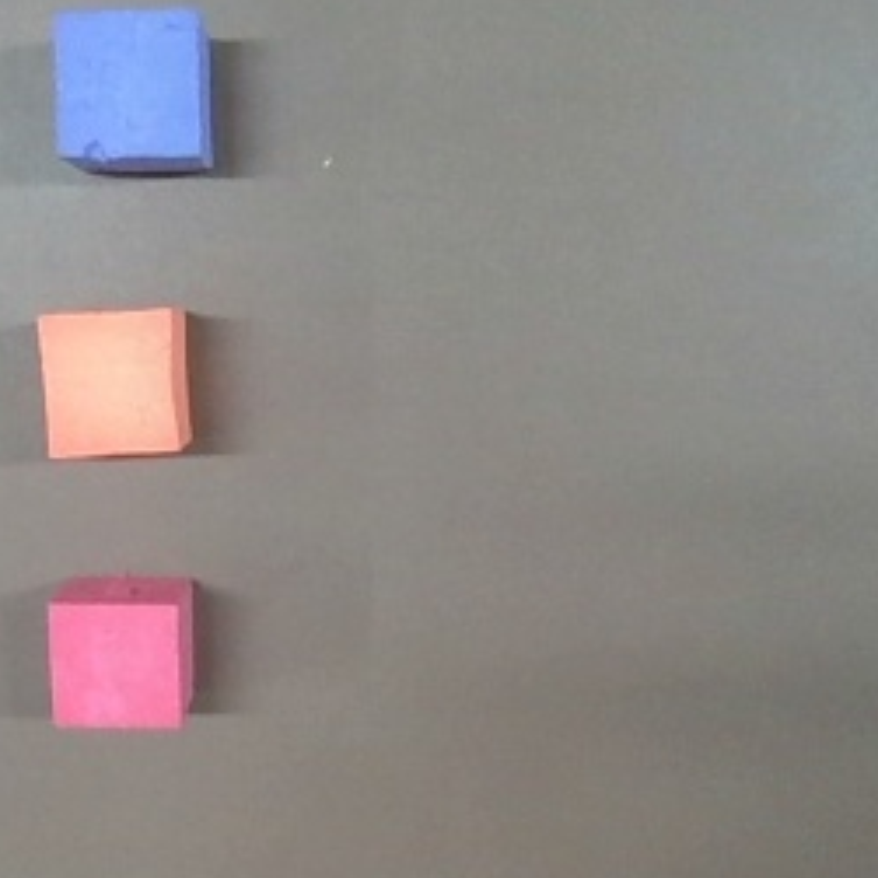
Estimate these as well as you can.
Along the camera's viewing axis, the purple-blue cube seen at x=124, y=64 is 22 in out.
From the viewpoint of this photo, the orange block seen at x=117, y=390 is 23 in away.
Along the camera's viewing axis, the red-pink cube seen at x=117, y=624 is 24 in out.
